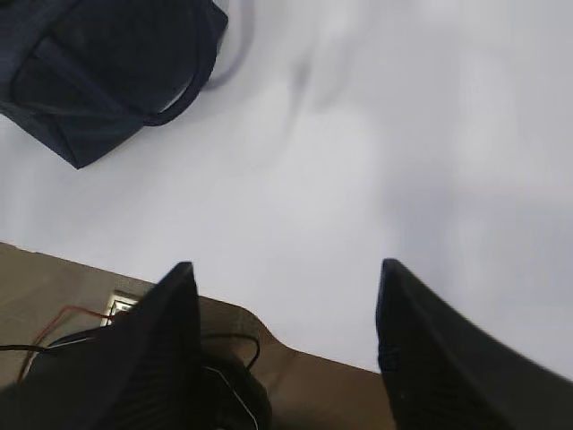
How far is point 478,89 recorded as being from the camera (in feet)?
1.605

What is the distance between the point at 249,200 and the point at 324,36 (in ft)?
0.679

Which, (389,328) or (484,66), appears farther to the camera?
(484,66)

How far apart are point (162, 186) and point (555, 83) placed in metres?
0.445

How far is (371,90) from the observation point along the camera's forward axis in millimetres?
490

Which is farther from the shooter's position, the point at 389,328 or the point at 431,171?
the point at 431,171

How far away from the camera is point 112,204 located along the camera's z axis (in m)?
0.467

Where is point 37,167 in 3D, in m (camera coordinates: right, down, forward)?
(-0.269, -0.033, 0.475)

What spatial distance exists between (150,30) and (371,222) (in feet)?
0.909

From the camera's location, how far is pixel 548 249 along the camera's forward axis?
456 millimetres

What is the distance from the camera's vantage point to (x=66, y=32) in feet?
1.073

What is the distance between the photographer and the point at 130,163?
47.5 centimetres

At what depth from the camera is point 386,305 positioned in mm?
110

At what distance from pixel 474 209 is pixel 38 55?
41.8 centimetres

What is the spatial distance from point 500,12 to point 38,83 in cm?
48.0

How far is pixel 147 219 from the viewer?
0.464m

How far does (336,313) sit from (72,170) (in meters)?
0.317

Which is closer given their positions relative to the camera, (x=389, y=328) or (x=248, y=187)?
(x=389, y=328)

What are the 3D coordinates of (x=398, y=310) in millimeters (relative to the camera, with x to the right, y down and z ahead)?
(25, 25, 101)

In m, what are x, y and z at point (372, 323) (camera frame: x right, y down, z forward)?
(0.085, 0.126, 0.443)

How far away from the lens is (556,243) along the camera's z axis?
0.457 m
